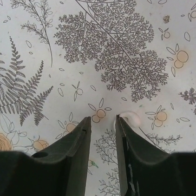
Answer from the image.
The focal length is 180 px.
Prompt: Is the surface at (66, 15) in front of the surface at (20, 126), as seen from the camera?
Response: yes

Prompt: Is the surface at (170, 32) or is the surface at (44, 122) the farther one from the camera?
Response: surface at (44, 122)

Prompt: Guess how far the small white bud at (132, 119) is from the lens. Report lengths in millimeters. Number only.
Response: 185

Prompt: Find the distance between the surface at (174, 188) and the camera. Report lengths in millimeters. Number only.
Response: 34

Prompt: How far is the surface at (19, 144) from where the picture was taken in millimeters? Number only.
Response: 215

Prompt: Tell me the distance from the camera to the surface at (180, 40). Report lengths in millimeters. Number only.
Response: 164

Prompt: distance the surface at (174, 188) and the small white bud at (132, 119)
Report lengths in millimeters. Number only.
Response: 152

